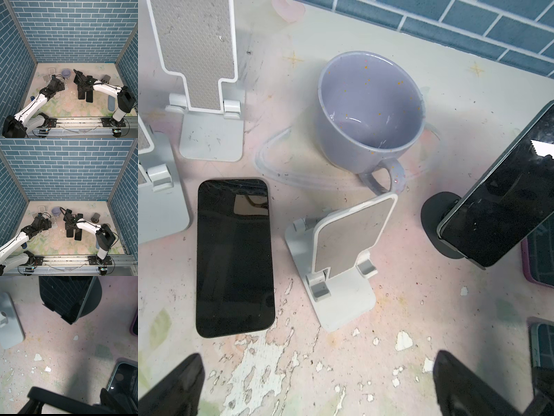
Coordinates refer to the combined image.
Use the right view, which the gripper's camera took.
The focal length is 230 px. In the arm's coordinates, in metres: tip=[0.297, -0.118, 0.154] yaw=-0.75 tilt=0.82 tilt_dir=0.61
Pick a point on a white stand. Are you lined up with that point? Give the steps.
White stand: pixel (349, 238)
Going straight down, the gripper lands at: (280, 333)
Error right in the picture: about 0.038 m
Error up in the picture: about 0.067 m
Picture right, in the arm's axes = (cos(yaw), sin(yaw)) = (cos(-0.75), sin(-0.75)) = (0.732, -0.682)
Picture up, in the arm's axes = (-sin(yaw), cos(yaw)) = (0.682, 0.732)
Move = error right * picture right + error up * picture up = 0.038 * (0.732, -0.682) + 0.067 * (0.682, 0.732) = (0.074, 0.023) m
Goal = tip + move = (0.297, -0.118) + (0.074, 0.023) = (0.371, -0.095) m
Length of the move = sqrt(0.074^2 + 0.023^2) = 0.077 m
Lined up (within 0.02 m)? 0.077 >= 0.02, so no
